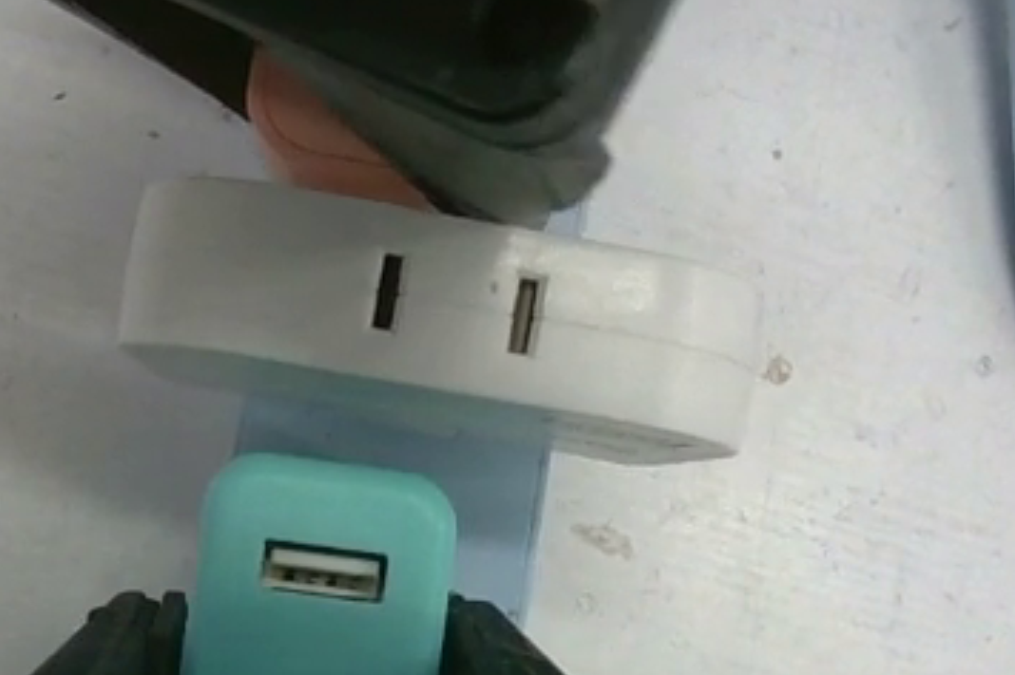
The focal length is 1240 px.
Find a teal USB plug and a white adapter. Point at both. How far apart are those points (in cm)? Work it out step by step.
Teal USB plug: at (329, 536), depth ~ 12.7 cm
White adapter: at (471, 328), depth ~ 12.7 cm
Offset across the image ~ 2.6 cm
Depth offset = 12.7 - 12.7 = 0.0 cm
Straight-line distance = sqrt(offset across the image**2 + depth offset**2) = sqrt(2.6**2 + 0.0**2) = 2.6 cm
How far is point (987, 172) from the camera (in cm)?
23.2
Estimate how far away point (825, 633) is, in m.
0.217
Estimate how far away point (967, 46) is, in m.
0.232
